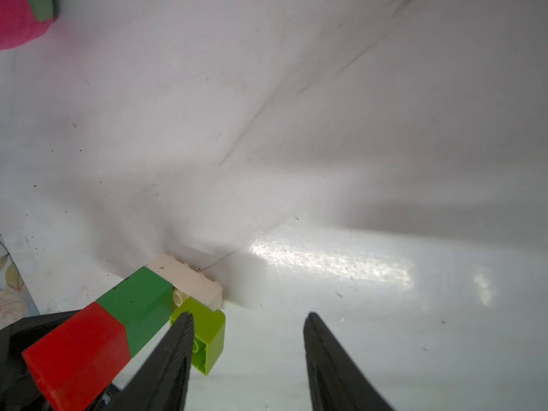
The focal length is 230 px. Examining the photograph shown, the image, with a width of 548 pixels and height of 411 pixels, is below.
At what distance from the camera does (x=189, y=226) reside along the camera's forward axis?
16.8cm

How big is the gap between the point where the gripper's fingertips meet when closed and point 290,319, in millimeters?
71

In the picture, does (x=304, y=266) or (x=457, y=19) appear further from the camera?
(x=304, y=266)

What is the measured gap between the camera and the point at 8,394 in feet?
0.418

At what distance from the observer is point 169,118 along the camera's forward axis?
0.141m

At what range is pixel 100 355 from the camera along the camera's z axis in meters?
0.123

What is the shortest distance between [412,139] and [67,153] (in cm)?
28.9

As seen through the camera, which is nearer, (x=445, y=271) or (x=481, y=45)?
(x=481, y=45)

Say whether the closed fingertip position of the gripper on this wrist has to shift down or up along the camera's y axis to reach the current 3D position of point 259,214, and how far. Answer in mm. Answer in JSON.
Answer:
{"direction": "up", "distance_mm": 43}

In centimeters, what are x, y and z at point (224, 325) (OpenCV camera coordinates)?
(-3.4, 7.5, 15.3)

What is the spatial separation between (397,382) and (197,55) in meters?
0.203

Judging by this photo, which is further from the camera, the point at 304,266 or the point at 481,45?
the point at 304,266

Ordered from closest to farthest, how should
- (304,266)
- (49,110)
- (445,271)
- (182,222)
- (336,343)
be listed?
(336,343) < (445,271) < (304,266) < (182,222) < (49,110)

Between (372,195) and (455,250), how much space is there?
38mm

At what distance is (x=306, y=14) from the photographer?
0.096m

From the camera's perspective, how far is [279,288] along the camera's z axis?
0.505 feet

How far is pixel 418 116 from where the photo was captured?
0.095 metres

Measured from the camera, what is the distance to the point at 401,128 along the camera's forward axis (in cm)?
9.8

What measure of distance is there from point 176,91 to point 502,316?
18.9 centimetres

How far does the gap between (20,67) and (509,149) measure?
36.9 centimetres

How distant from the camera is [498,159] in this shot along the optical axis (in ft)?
0.299

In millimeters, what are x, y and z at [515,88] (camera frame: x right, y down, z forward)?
(78, -35, 83)

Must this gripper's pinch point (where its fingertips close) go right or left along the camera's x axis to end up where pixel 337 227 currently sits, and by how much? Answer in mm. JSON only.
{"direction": "right", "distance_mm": 43}

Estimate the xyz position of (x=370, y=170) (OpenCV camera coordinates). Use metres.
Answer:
(0.042, -0.015, 0.108)

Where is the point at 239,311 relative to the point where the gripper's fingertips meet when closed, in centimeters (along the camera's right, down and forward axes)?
(-1.7, 2.9, 8.3)

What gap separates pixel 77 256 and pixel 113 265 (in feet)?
0.295

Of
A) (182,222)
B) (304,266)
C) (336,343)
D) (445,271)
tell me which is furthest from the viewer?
(182,222)
